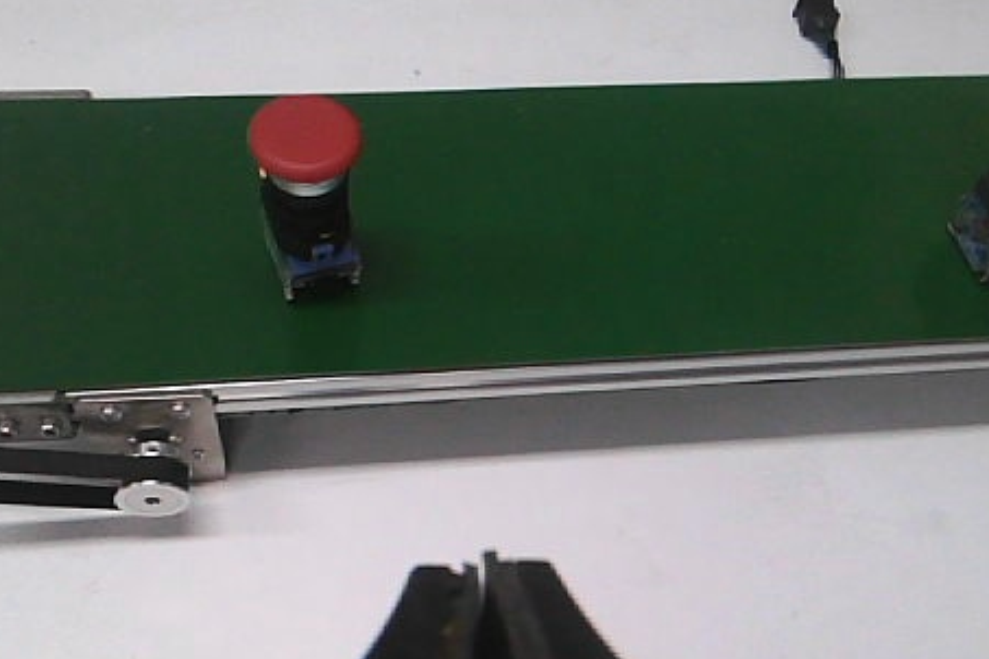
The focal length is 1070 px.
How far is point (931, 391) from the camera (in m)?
0.494
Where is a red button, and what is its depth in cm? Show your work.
Location: (306, 136)
Edge pixels: (249, 139), (361, 139)
Size in pixels = 361 − 249 = 112 px
True size ≈ 3.6 cm
Distance = focal length × true size / size in pixels = 1070 × 3.6 / 112 = 34.4 cm
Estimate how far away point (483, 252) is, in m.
0.431
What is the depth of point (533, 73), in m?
0.585
